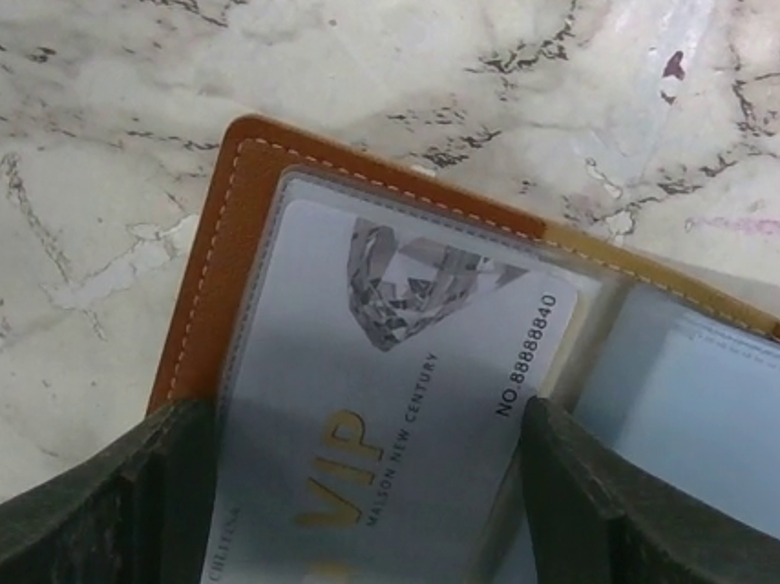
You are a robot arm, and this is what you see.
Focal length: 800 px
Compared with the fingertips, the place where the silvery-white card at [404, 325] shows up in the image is higher.
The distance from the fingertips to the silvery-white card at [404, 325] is 0.9 inches.
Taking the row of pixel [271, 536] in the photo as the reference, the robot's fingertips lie above it.
